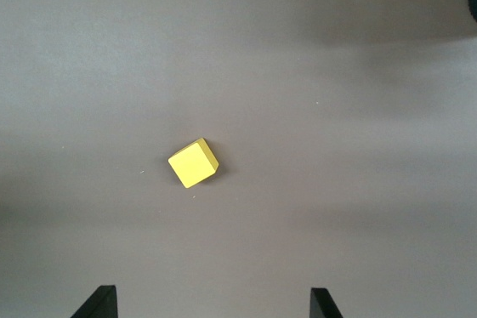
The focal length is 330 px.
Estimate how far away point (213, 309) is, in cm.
56.3
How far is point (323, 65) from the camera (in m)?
0.452
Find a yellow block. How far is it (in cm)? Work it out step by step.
Pixel: (194, 162)
Endpoints: (184, 147), (203, 179)
Size in the image = √((203 - 184)² + (179 - 147)²) = 37 px
Actual size ≈ 5.1 cm
Depth = focal length × actual size / size in the image = 330 × 5.1 / 37 = 45.5 cm
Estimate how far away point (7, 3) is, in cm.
46.3
